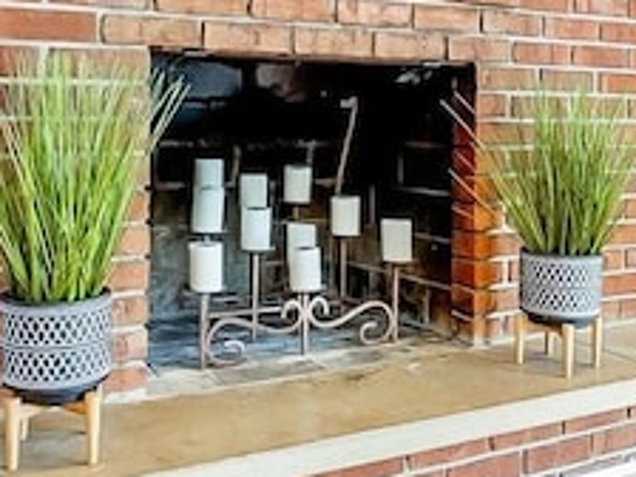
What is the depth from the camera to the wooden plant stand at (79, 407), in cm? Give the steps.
Opposite edges: (2, 426), (102, 426)
Actual span across the view ≈ 15.1 cm
Span in the image = 102 - 2 = 100 px
Focal length ≈ 850 px
Distance = focal length × actual span / span in the image = 850 × 15.1 / 100 = 128.3 cm
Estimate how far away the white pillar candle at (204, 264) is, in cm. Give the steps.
Opposite edges: (206, 239), (206, 295)
Actual span across the view ≈ 11.3 cm
Span in the image = 295 - 239 = 56 px
Distance = focal length × actual span / span in the image = 850 × 11.3 / 56 = 171.5 cm
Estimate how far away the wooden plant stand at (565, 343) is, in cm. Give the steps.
Opposite edges: (512, 344), (602, 344)
Actual span across the view ≈ 19.1 cm
Span in the image = 602 - 512 = 90 px
Distance = focal length × actual span / span in the image = 850 × 19.1 / 90 = 180.4 cm
